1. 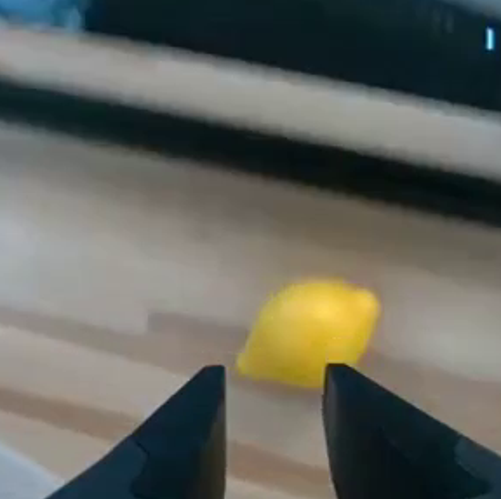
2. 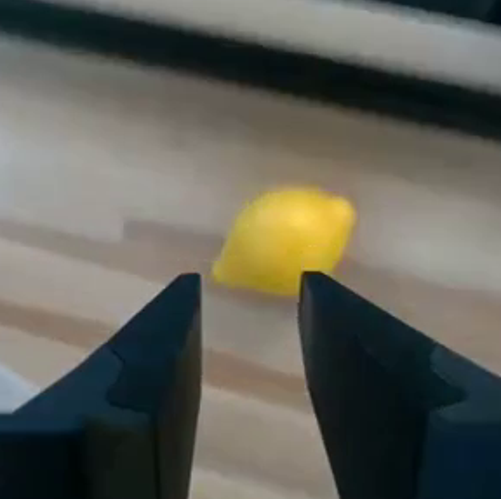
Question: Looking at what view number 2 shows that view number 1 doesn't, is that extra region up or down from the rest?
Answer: down

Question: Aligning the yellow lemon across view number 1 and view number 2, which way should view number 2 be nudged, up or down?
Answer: down

